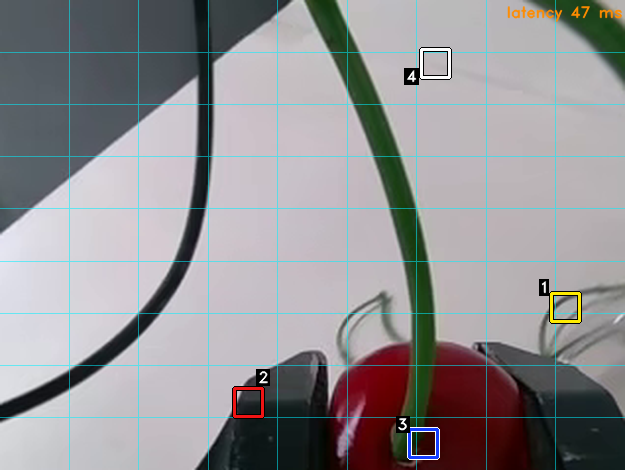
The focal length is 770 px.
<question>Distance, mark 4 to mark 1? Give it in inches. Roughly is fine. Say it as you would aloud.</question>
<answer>Ten inches</answer>
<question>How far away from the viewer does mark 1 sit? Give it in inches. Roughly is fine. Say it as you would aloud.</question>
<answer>Eleven inches</answer>
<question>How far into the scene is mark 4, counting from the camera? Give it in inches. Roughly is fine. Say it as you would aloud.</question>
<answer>Nineteen inches</answer>
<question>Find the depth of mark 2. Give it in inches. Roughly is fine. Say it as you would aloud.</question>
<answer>Three inches</answer>
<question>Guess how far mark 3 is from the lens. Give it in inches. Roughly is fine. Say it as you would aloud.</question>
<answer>Three inches</answer>
